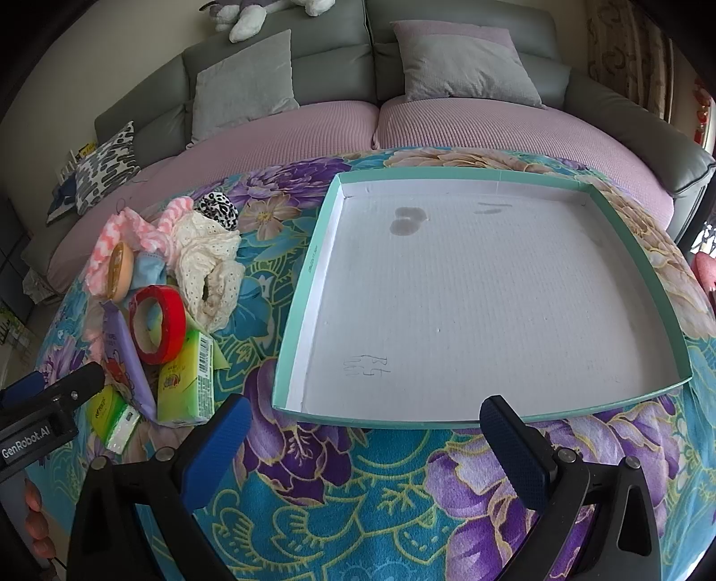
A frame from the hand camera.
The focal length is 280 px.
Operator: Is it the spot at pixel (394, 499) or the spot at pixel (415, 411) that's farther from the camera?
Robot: spot at pixel (415, 411)
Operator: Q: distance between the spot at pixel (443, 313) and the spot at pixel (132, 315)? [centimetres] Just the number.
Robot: 22.8
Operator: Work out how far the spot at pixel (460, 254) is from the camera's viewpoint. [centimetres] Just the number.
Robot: 20.8
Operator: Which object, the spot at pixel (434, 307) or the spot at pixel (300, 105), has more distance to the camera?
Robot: spot at pixel (300, 105)
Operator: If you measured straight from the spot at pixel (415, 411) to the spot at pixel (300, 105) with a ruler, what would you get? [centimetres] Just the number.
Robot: 97.0
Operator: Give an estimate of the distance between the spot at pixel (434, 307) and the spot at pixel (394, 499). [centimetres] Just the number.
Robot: 12.5
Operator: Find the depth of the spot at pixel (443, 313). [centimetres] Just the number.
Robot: 18.1
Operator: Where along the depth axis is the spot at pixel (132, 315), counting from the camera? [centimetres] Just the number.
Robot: 15.2
